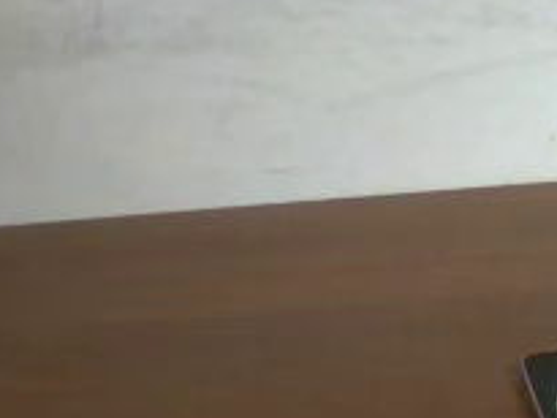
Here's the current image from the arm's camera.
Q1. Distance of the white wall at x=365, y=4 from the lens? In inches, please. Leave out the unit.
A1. 22.7

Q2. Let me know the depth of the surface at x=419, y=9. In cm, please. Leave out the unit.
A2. 57.5

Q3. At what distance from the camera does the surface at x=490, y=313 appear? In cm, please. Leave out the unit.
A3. 46.6

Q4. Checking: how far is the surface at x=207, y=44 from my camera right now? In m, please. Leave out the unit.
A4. 0.596

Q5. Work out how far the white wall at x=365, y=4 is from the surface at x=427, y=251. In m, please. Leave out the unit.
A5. 0.164

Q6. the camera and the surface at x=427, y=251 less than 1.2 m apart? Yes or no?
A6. yes

